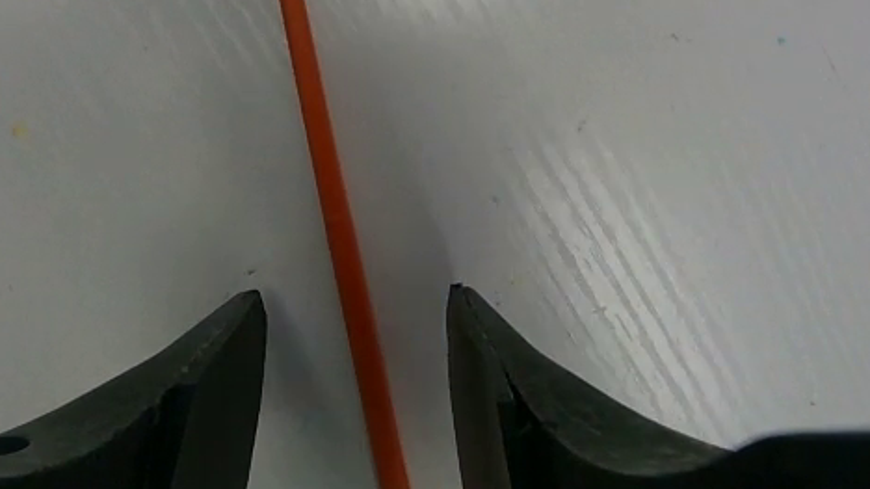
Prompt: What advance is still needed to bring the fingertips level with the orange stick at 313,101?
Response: 3 centimeters.

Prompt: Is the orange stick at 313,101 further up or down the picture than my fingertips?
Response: Up.

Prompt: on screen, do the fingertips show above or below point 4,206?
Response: Below.

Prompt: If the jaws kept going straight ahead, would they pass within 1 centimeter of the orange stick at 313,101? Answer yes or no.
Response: No.

